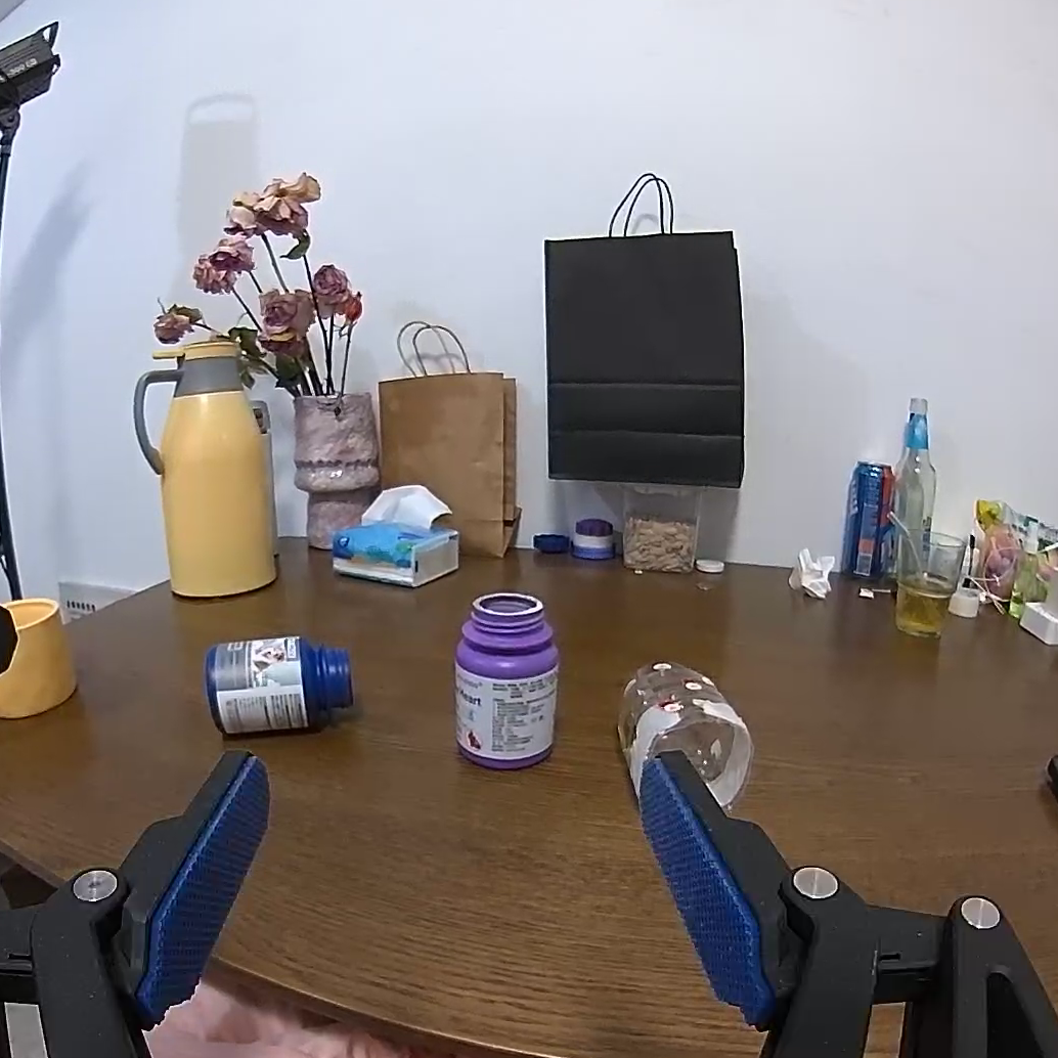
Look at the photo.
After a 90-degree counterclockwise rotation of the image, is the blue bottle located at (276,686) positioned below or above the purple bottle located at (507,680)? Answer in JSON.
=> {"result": "below"}
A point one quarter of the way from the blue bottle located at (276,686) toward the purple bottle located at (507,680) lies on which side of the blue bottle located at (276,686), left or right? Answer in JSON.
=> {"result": "right"}
